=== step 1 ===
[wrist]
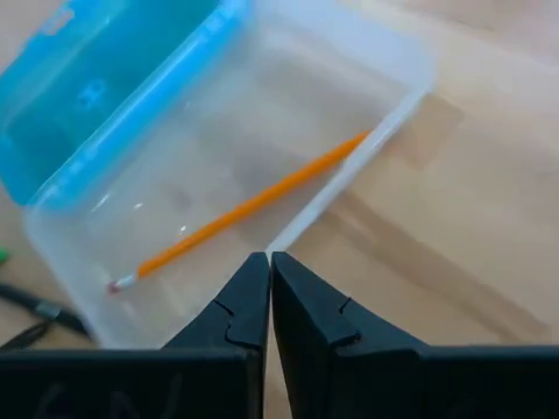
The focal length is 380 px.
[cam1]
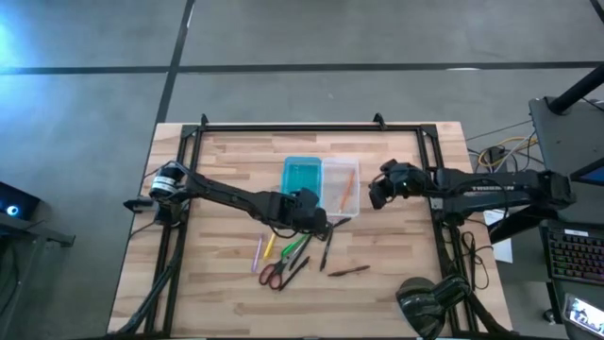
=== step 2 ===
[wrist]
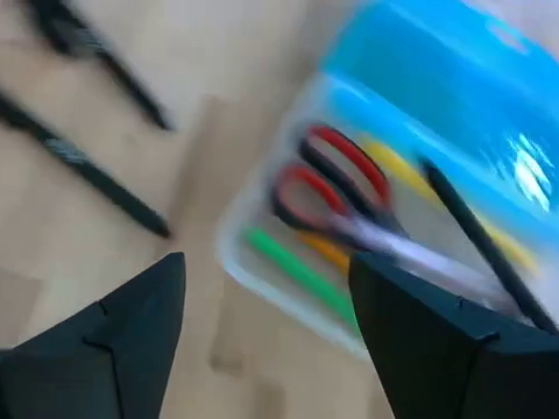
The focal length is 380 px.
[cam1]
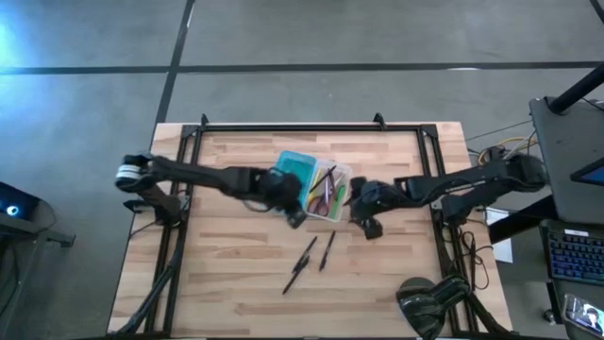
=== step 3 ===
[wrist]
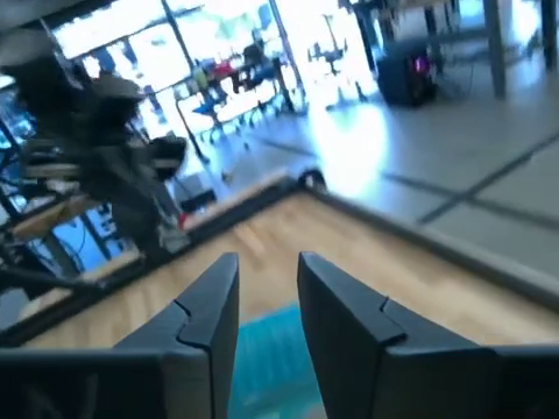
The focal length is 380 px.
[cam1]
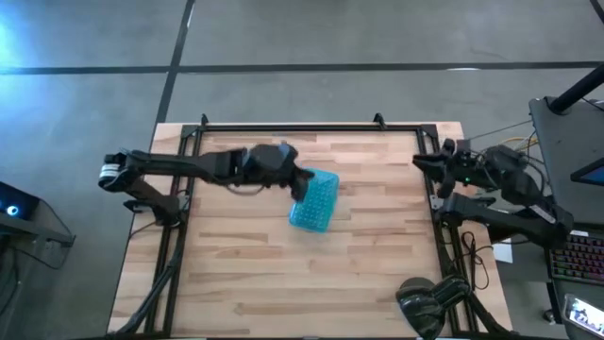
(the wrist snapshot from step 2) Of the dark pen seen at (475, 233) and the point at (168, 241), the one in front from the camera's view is the point at (168, 241).
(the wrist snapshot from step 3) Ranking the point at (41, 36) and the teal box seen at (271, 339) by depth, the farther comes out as the teal box seen at (271, 339).
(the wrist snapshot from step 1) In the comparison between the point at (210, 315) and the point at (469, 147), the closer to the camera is the point at (210, 315).
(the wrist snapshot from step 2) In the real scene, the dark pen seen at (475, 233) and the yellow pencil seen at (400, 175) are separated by 2 inches, point to point.
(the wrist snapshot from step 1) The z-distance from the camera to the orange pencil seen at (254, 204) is 9 inches.
